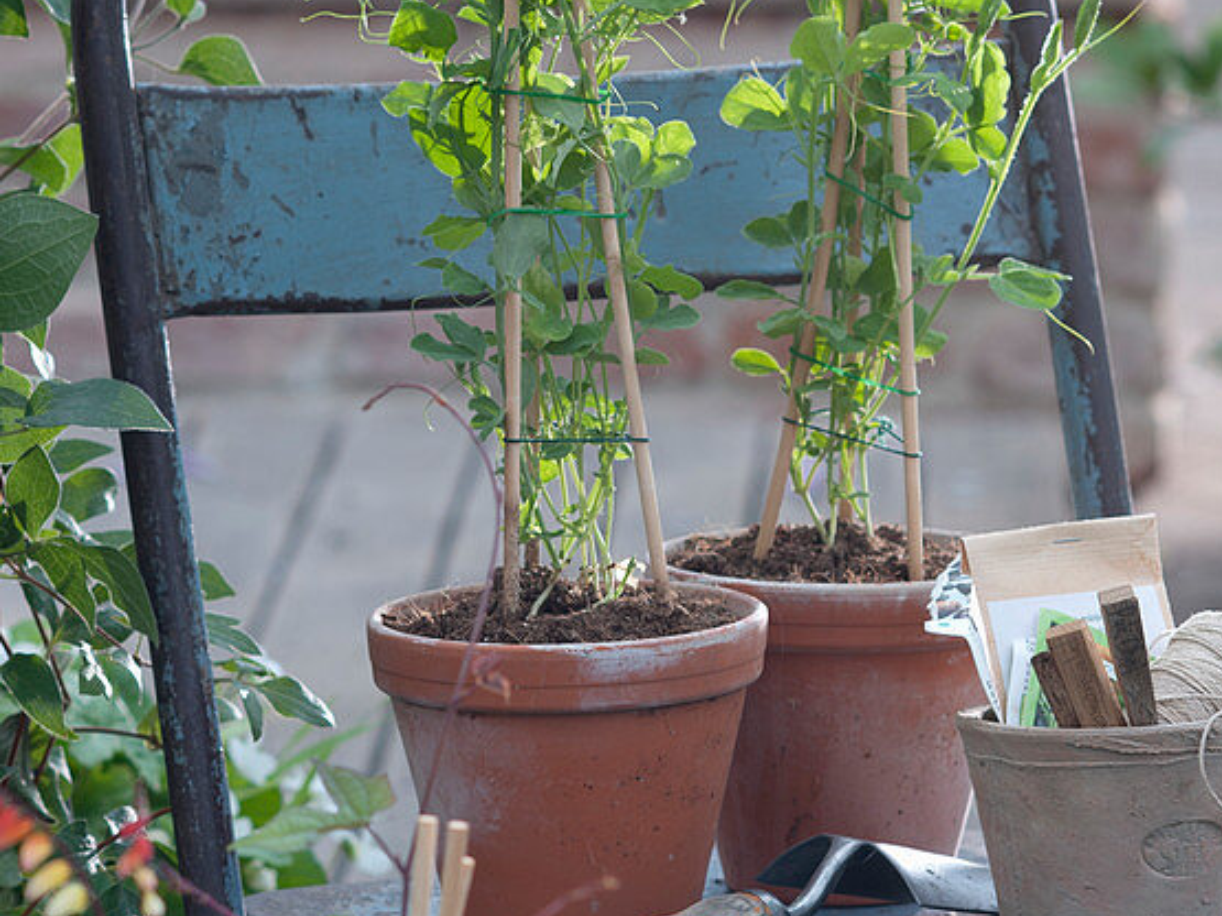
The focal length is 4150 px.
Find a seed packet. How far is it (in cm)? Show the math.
Pixel: (1057, 593)
Edge pixels: (987, 646), (1157, 518)
Apparent size = sqrt((1157 - 987)**2 + (646 - 518)**2) = 213 px
Actual size ~ 8.5 cm
Distance from the camera = focal length * actual size / apparent size = 4150 * 8.5 / 213 = 165.6 cm
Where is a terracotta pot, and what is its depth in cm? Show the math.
Pixel: (573, 765)
Edge pixels: (412, 771), (727, 760)
Apparent size = sqrt((727 - 412)**2 + (771 - 760)**2) = 315 px
Actual size ~ 12.1 cm
Distance from the camera = focal length * actual size / apparent size = 4150 * 12.1 / 315 = 159.4 cm
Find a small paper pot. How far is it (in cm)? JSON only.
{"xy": [1113, 844], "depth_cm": 156.2}
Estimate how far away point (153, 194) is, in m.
1.707
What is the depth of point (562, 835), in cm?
159.7
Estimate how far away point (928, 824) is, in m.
1.730
